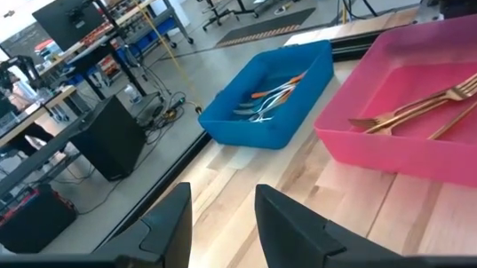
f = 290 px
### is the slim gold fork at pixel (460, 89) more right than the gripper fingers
Yes

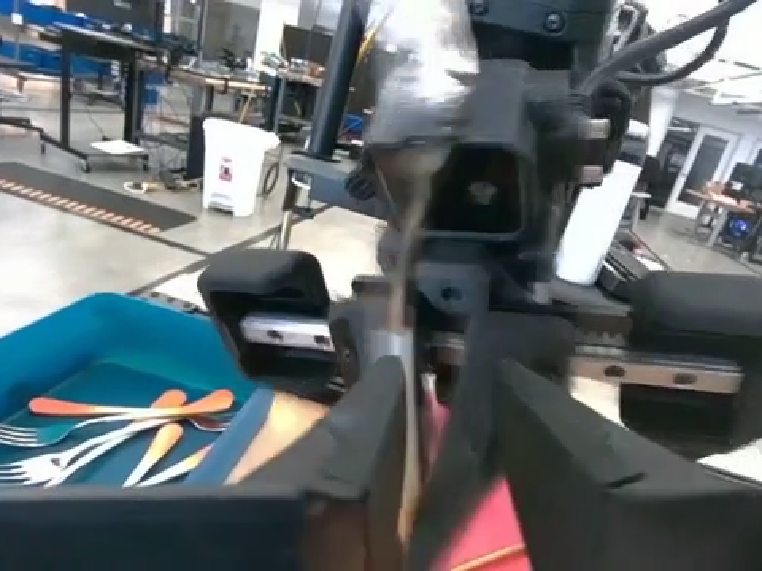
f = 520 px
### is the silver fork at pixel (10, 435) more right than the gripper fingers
No

